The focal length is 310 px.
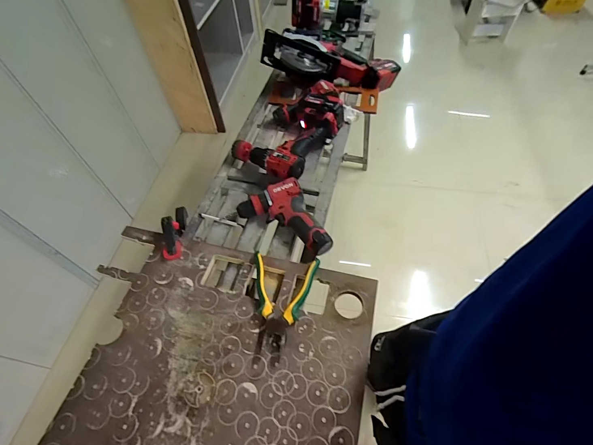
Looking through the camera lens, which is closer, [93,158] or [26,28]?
[26,28]

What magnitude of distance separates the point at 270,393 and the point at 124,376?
24.0 cm

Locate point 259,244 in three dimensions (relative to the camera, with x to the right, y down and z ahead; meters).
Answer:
(-0.080, 0.047, 0.663)

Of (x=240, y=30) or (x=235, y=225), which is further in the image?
(x=240, y=30)

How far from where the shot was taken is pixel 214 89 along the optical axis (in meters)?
1.851

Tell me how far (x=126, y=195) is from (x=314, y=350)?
159.2cm

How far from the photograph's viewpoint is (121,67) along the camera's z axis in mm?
1454

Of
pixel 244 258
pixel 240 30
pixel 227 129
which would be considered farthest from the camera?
pixel 240 30

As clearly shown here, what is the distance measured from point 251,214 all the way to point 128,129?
133.7 centimetres

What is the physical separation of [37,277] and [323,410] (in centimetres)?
140.6

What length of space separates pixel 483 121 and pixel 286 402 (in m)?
2.694

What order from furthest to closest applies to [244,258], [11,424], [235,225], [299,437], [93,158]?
[93,158]
[11,424]
[235,225]
[244,258]
[299,437]

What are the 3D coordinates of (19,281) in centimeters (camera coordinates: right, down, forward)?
(-112.2, 23.8, 126.0)

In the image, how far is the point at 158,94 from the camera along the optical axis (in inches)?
66.82

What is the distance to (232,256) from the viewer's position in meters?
0.627

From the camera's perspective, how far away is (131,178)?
1747 mm

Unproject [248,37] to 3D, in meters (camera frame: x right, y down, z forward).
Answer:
(-0.381, -1.451, 2.449)

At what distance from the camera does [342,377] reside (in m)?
0.493

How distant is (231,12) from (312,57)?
163.9 centimetres

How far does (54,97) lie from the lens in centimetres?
138.0

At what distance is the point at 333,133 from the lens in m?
0.797

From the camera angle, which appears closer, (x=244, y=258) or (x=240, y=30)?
(x=244, y=258)

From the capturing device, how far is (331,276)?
0.590 metres
